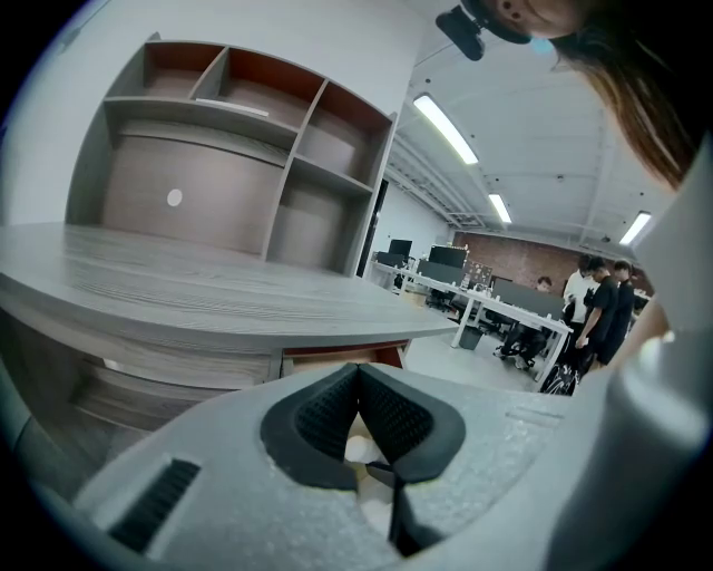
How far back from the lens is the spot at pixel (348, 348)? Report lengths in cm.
It's about 20.3 centimeters away.
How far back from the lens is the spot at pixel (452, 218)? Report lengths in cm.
It's about 444.6 centimeters away.
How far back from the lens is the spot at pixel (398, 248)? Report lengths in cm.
It's about 342.1 centimeters away.
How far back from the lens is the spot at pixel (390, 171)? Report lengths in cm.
It's about 317.8 centimeters away.
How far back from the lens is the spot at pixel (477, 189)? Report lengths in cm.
It's about 287.4 centimeters away.
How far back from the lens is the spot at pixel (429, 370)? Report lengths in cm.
It's about 144.9 centimeters away.
